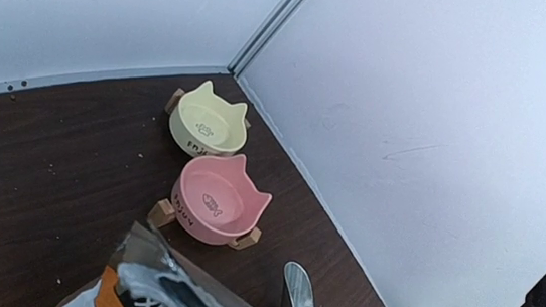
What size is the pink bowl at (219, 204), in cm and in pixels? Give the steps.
Actual span ≈ 12.6 cm
Opposite edges: (192, 159), (242, 234)
Apparent span = sqrt((242 - 192)^2 + (234 - 159)^2) = 90 px
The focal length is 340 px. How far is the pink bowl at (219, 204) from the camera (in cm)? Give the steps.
Distance = focal length * actual span / apparent span = 340 * 12.6 / 90 = 47.6 cm
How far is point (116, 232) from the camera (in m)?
0.407
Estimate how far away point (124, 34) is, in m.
0.504
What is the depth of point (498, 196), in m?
0.502
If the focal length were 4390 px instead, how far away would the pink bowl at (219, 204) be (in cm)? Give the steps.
Distance = focal length * actual span / apparent span = 4390 * 12.6 / 90 = 614.6 cm
